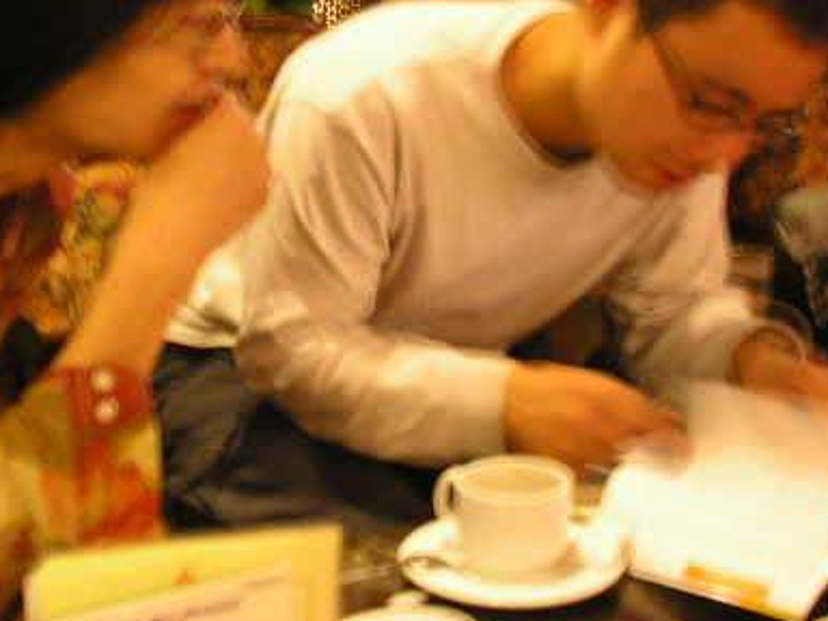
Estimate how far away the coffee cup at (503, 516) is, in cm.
99.6
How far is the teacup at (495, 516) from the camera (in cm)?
99.6
